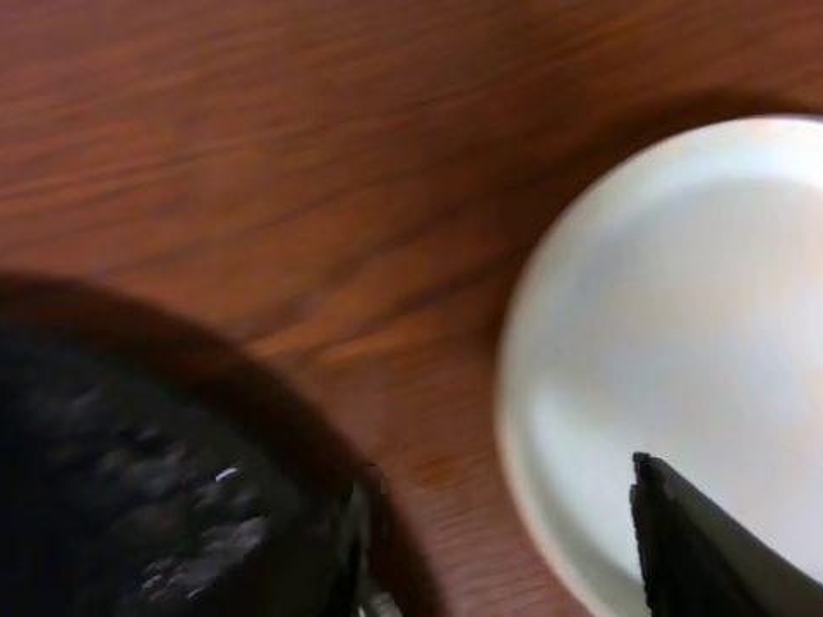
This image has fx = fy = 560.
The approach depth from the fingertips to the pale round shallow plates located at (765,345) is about 11.0 centimetres.
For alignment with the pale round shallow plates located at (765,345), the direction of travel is right.
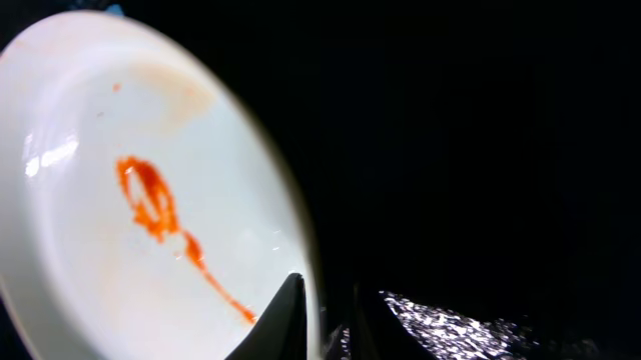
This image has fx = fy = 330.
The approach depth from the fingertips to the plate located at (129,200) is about 4.9 centimetres.
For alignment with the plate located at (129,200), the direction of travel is left.
